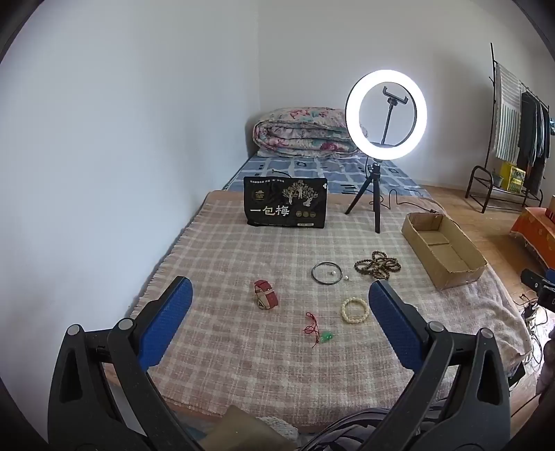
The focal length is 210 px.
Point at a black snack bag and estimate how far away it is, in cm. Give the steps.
Location: (274, 201)
Edge pixels: (244, 200), (326, 203)
Apparent size = √((326 - 244)² + (203 - 200)²) = 82 px
Real size ≈ 23.7 cm
Distance = focal length × real size / apparent size = 210 × 23.7 / 82 = 60.7 cm
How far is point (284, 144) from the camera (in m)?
1.32
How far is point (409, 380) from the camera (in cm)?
22.7
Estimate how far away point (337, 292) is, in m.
0.42
